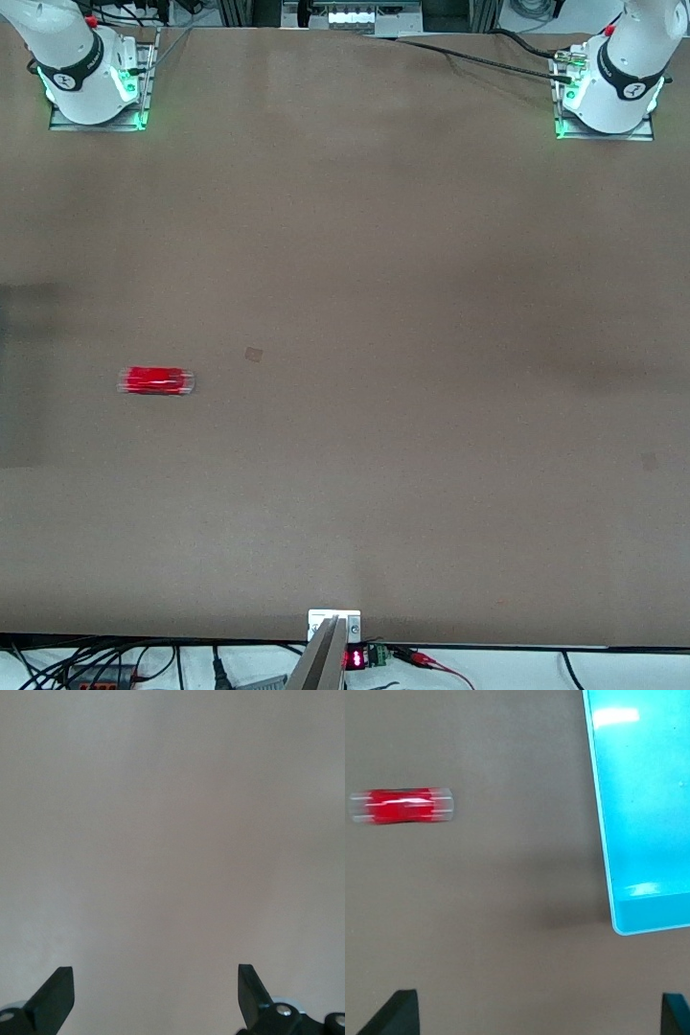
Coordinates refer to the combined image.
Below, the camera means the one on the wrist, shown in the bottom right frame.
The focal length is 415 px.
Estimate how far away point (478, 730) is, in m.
0.54
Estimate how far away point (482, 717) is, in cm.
53.7
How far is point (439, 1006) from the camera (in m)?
0.61
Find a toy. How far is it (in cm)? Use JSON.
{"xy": [401, 805], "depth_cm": 55.3}
